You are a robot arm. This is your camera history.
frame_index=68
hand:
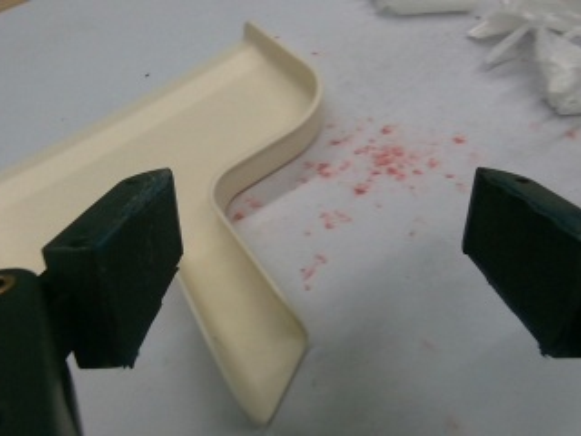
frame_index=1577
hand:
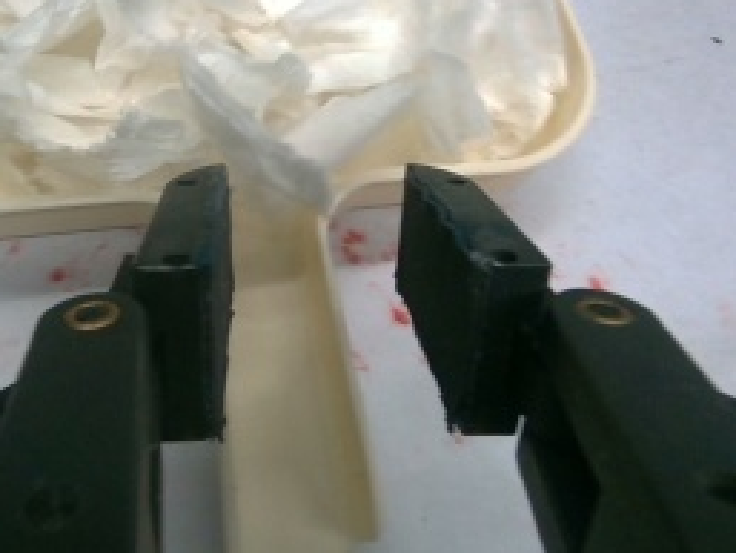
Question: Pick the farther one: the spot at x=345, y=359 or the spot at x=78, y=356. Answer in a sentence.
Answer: The farther one is the spot at x=345, y=359.

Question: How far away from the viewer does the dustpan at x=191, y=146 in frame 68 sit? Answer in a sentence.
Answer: Its depth is about 20.0 centimeters.

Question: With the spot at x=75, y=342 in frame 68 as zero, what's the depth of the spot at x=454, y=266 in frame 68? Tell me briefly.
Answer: 6.5 centimeters, approximately.

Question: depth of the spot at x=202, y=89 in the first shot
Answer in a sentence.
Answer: I'd say 22.3 centimeters.

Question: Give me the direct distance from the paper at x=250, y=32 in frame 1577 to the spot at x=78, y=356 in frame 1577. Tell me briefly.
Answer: Approximately 8.4 centimeters.

